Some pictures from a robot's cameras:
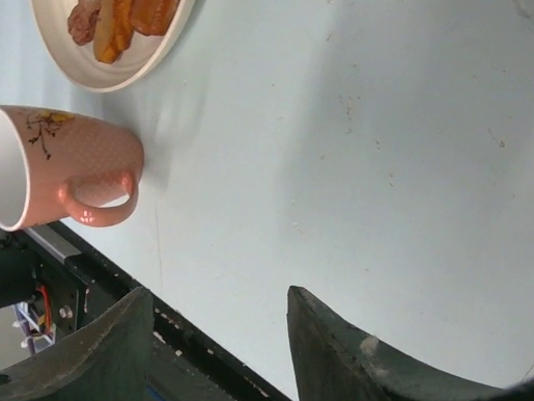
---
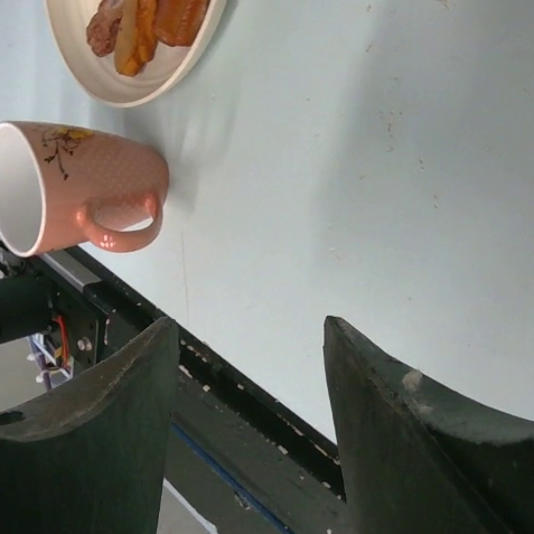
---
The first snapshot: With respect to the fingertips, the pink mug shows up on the left side of the frame.
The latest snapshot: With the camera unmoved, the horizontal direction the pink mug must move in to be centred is right.
